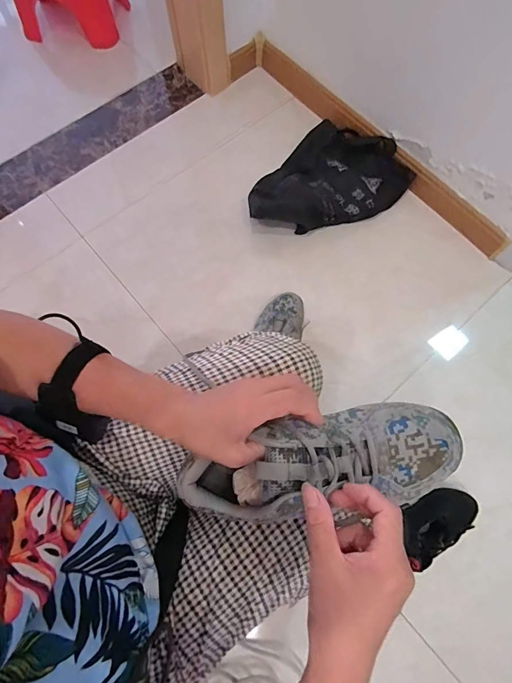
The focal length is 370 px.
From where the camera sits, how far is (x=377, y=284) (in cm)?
89.0

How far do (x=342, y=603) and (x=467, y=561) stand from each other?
65.6cm

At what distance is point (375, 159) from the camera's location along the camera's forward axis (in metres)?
0.947

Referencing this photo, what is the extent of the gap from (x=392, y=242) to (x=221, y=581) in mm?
824

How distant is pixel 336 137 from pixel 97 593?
1101 mm

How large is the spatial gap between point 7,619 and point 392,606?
9.86 inches

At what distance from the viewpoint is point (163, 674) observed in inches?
14.56

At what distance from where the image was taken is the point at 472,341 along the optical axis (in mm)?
881

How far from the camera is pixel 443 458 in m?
0.339

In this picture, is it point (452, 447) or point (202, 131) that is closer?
point (452, 447)

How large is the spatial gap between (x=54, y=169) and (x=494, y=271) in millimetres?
1217

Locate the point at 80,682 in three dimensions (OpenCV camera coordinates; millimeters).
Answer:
(-118, 229, 248)

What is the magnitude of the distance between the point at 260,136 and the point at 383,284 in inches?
21.69

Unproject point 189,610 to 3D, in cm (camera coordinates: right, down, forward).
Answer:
(-7.0, 28.1, 38.5)

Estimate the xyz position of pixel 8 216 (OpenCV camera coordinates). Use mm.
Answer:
(-659, -334, 984)

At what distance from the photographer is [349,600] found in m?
0.255

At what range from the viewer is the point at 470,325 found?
0.888m

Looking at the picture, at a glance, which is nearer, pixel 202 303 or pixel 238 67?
pixel 202 303

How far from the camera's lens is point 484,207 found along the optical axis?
0.869 m

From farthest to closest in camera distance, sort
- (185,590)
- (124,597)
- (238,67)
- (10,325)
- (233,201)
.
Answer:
(238,67)
(233,201)
(185,590)
(10,325)
(124,597)

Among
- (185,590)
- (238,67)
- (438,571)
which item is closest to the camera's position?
(185,590)

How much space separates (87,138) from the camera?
42.72 inches

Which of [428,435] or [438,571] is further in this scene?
[438,571]
